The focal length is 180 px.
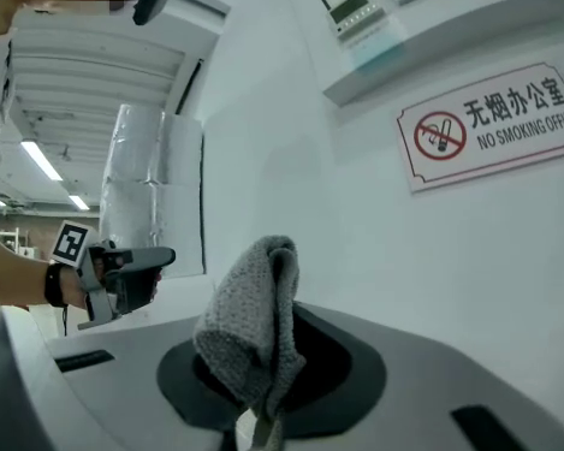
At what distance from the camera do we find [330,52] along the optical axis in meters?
0.219

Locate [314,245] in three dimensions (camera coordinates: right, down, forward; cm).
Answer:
(5.7, 3.6, 31.3)

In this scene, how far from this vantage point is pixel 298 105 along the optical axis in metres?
0.334

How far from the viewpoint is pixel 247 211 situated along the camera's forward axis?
46.0cm

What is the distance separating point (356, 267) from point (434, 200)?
0.139 m

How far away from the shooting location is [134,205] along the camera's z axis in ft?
1.696

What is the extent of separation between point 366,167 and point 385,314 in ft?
0.685

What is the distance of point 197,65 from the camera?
3.309 feet

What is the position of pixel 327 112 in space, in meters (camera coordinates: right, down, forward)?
(0.084, -0.204, 0.287)

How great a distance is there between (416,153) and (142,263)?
412 millimetres

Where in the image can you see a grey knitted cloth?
[253, 334]

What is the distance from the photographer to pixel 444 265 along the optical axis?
0.554ft

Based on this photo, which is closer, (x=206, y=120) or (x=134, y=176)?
(x=134, y=176)

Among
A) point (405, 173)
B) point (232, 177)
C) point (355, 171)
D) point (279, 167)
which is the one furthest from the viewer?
point (232, 177)

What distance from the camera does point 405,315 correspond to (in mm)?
197

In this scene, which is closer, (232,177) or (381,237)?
(381,237)

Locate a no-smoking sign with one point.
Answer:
[496,128]

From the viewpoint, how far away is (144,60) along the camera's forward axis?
3.062 ft

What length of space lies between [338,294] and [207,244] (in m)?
0.521
